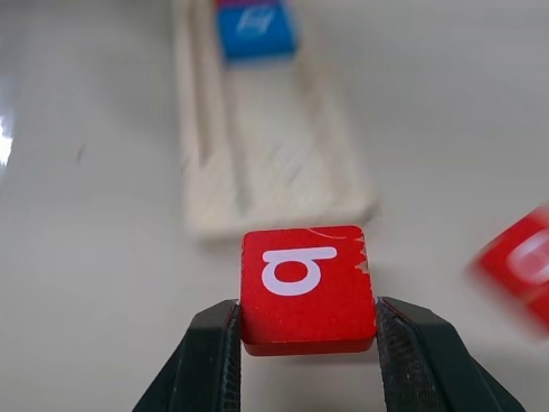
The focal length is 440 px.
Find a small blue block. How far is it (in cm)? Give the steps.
Location: (252, 30)
Opposite edges: (219, 35), (293, 28)
Size in the image = √((293 − 219)² + (35 − 28)²) = 74 px
Real size ≈ 3.2 cm
Depth = focal length × real size / size in the image = 440 × 3.2 / 74 = 19.0 cm
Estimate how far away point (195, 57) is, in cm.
19.5
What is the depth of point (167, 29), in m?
0.21
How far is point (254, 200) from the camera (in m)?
0.15
